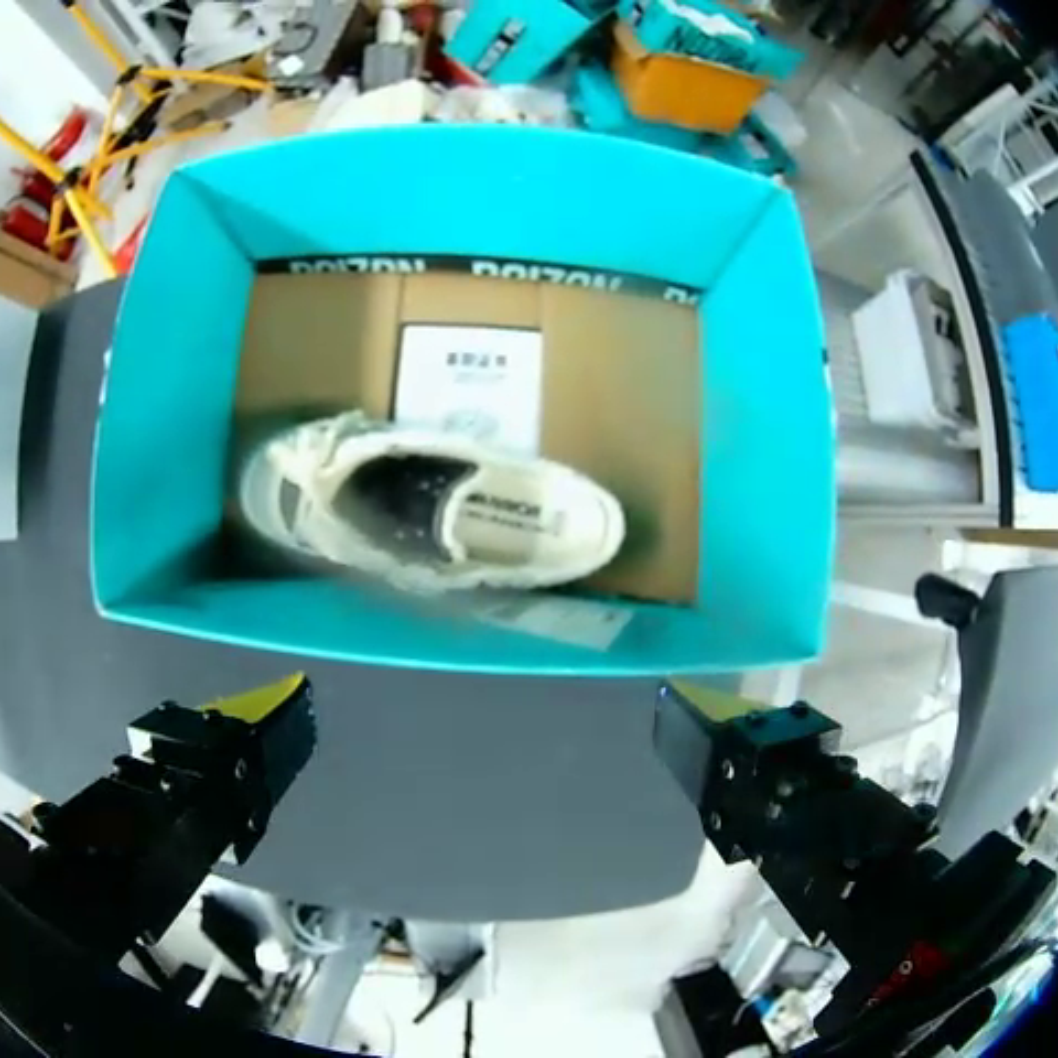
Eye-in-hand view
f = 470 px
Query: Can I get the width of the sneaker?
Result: about 8.7 centimeters
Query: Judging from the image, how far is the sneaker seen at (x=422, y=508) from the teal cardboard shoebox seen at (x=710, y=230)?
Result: about 27.0 centimeters
